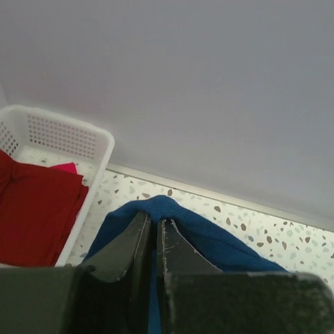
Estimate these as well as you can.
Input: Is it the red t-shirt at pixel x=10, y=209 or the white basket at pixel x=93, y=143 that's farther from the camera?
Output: white basket
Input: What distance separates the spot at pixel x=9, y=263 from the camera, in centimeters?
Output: 49.3
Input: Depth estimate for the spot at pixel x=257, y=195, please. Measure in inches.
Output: 28.0
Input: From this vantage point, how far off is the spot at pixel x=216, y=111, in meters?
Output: 0.524
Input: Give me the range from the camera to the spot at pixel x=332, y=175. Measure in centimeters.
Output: 59.7
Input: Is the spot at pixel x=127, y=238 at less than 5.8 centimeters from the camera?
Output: No.
